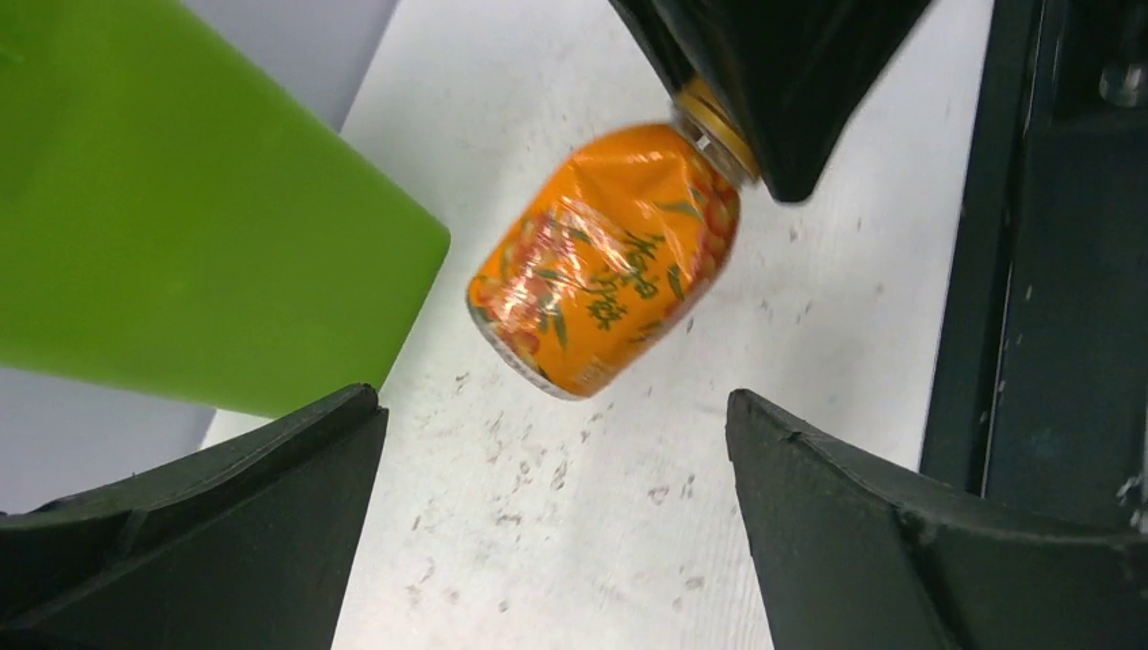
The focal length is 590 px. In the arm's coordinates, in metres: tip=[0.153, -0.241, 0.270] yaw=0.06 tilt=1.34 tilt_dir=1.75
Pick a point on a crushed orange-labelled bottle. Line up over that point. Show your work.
Crushed orange-labelled bottle: at (608, 257)
Where the gripper would land: (755, 515)
Error right in the picture ≈ 0.008 m (measured parallel to the ground, though from here the point appears left of the landing spot)
Error up in the picture ≈ 0.050 m
Picture right, in the arm's axes = (cos(yaw), sin(yaw)) = (cos(0.06), sin(0.06)) = (0.998, 0.060)
Picture up, in the arm's axes = (-sin(yaw), cos(yaw)) = (-0.060, 0.998)
Move = error right × picture right + error up × picture up = 0.008 × (0.998, 0.060) + 0.050 × (-0.060, 0.998) = (0.005, 0.050) m
Goal = tip + move = (0.153, -0.241) + (0.005, 0.050) = (0.158, -0.191) m
Distance to move = √(0.005² + 0.050²) = 0.050 m
Already lined up (within 0.02 m)? 0.050 ≥ 0.02, so no
